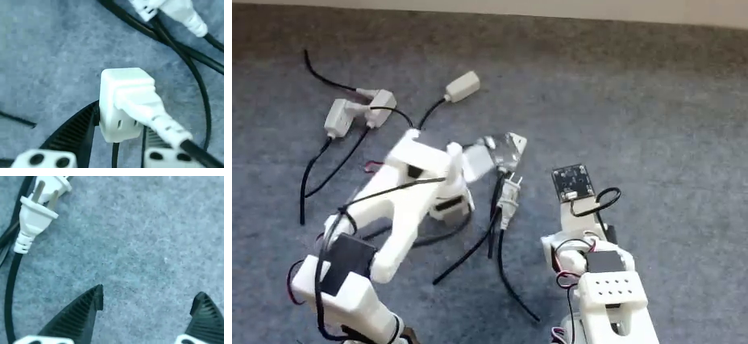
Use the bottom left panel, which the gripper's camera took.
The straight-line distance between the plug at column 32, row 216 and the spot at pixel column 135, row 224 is 7.5 centimetres.
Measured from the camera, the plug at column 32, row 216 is 10.8 centimetres away.
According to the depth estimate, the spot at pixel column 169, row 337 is 13.1 centimetres from the camera.
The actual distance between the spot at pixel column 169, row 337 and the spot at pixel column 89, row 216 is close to 11.8 centimetres.
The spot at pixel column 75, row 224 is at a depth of 12.5 centimetres.
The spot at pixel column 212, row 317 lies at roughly 8.7 centimetres from the camera.
